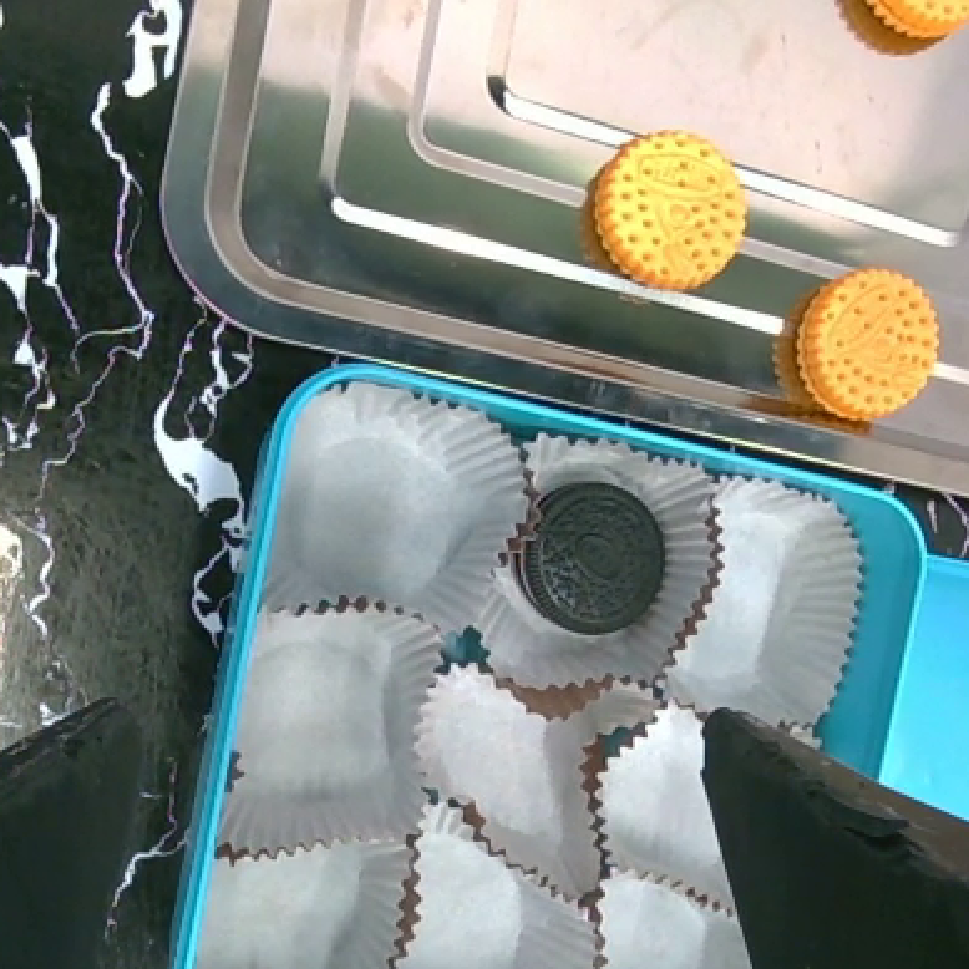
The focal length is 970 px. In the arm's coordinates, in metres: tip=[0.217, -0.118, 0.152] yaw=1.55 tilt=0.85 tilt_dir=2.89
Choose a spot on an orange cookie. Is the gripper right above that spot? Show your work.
Orange cookie: at (671, 200)
Where the gripper would land: (314, 651)
Offset right in the picture: about 0.105 m
Offset up in the picture: about 0.136 m
Picture right, in the arm's axes = (cos(yaw), sin(yaw)) = (cos(1.55), sin(1.55)) = (0.021, 1.000)
Picture up, in the arm's axes = (-sin(yaw), cos(yaw)) = (-1.000, 0.021)
Move = offset right * picture right + offset up * picture up = 0.105 * (0.021, 1.000) + 0.136 * (-1.000, 0.021) = (-0.134, 0.108) m
New position = tip + move = (0.217, -0.118) + (-0.134, 0.108) = (0.083, -0.010) m
Length of the move = sqrt((-0.134)^2 + 0.108^2) = 0.172 m
Lined up (within 0.02 m)? 0.172 >= 0.02, so no
